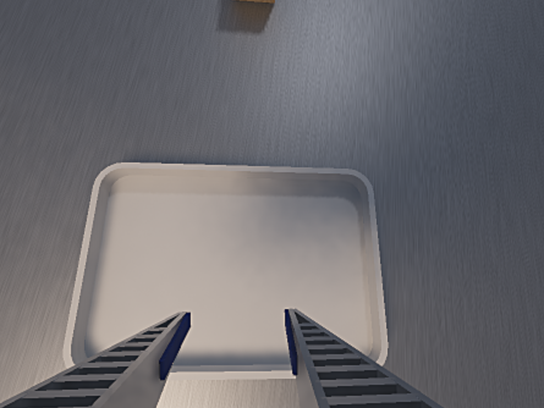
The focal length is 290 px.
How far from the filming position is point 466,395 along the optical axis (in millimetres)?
170

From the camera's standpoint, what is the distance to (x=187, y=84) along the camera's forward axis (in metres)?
0.216

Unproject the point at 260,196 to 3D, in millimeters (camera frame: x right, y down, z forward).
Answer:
(-7, -5, 192)

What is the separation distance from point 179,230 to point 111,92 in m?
0.118

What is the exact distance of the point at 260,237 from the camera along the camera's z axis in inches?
7.28

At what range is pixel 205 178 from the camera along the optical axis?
193 millimetres

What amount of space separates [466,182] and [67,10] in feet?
1.093

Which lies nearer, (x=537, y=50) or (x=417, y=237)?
(x=417, y=237)

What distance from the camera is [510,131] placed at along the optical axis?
221 mm

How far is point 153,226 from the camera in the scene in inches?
7.21

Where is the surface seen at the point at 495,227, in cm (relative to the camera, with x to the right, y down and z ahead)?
(15.6, 1.7, 19.9)

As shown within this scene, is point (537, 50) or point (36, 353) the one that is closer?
point (36, 353)

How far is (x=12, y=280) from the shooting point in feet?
0.567

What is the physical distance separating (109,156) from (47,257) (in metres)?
0.073

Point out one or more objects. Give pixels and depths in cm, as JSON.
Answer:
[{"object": "tray", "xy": [227, 264], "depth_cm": 17.9}]

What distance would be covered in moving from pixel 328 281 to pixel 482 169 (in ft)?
0.473

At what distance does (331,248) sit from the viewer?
0.186m
